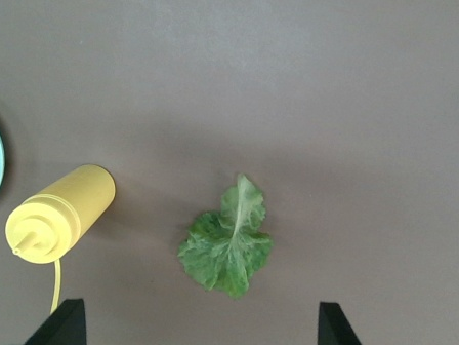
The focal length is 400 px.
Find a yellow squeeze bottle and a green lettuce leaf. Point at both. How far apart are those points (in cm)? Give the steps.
Yellow squeeze bottle: at (50, 221), depth ≈ 36.7 cm
Green lettuce leaf: at (223, 251), depth ≈ 52.8 cm
Gap in the image plane ≈ 16.9 cm
Depth gap = 52.8 − 36.7 = 16.1 cm
Straight-line distance = √(gap in the image plane² + depth gap²) = √(16.9² + 16.1²) = 23.3 cm
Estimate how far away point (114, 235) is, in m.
0.545
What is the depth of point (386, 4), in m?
0.477
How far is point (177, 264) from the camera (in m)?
0.554
